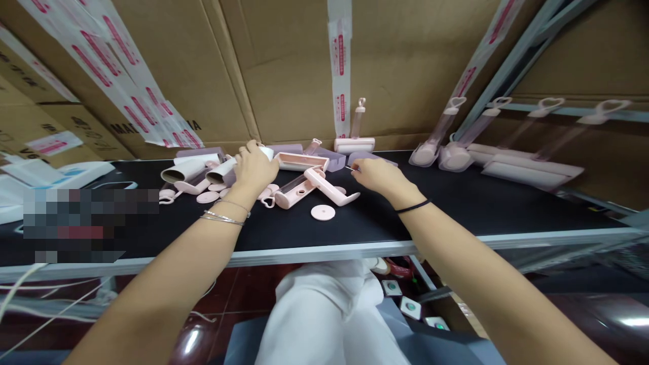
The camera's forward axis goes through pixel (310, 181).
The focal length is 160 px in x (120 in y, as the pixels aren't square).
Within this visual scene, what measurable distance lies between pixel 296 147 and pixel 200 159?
0.256 meters

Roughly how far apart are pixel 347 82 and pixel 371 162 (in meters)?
0.300

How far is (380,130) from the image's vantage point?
18.48 inches

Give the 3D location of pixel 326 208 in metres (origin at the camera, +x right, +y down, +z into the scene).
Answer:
(0.027, 0.061, 0.271)

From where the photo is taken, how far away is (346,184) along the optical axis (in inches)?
14.48

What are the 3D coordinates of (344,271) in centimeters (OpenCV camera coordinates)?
(8.6, 30.2, 40.9)

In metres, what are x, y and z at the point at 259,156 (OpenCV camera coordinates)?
(-0.088, -0.058, 0.276)

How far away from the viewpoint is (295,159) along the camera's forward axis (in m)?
0.372

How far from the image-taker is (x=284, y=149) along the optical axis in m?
0.473

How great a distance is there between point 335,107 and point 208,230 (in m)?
0.452

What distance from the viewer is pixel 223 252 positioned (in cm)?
18.8

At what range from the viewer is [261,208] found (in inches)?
11.23

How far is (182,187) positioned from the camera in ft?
1.031

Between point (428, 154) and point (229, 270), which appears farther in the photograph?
point (229, 270)

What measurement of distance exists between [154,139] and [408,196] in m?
0.648

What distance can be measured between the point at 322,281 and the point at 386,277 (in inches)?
28.77

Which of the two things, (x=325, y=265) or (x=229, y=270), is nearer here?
(x=325, y=265)

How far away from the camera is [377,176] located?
0.805 ft

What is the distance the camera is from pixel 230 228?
0.660ft

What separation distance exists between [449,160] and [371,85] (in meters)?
0.305
